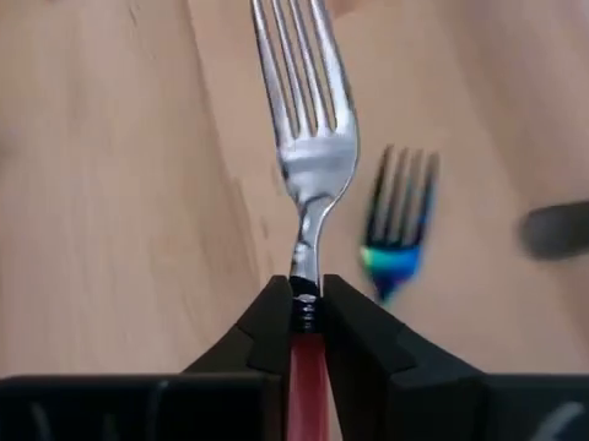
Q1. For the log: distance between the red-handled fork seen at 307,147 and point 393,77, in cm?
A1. 9.2 centimetres

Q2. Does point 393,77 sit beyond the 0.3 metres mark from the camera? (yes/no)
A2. no

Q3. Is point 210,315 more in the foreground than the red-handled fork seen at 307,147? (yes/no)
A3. no

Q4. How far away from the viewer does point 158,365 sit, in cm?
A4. 16.8 centimetres

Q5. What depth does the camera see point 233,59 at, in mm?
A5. 201 millimetres

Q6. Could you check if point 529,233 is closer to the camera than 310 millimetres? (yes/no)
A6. yes

